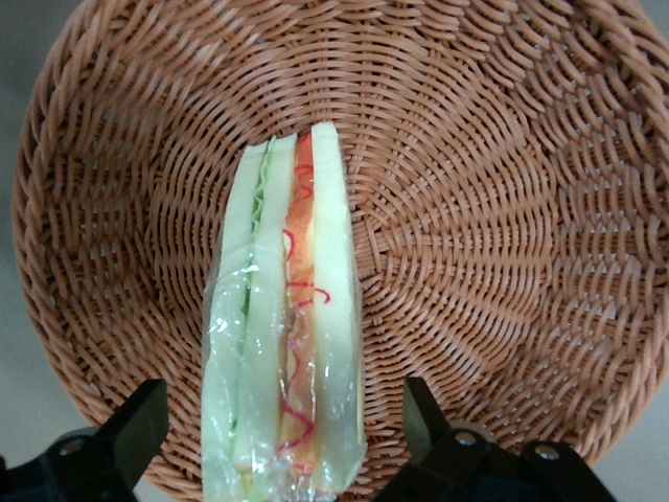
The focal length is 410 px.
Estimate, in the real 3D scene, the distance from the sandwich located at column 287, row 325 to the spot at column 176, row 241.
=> 11.3 cm
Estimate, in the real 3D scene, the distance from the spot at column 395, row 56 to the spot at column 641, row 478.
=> 28.6 cm
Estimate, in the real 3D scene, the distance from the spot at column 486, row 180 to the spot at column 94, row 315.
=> 20.4 cm
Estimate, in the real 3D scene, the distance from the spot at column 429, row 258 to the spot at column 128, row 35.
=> 16.6 cm
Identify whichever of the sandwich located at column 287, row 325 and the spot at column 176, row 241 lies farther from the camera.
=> the spot at column 176, row 241
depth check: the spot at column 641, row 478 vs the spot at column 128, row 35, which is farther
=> the spot at column 641, row 478
